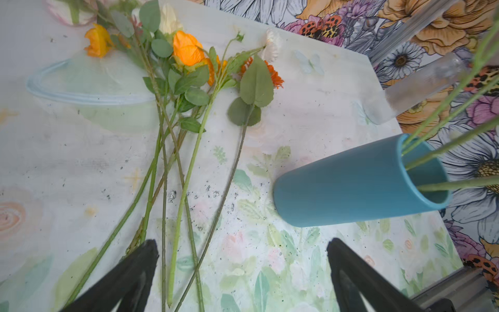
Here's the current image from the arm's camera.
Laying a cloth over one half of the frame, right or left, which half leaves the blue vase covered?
right
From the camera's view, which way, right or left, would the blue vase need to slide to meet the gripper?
left
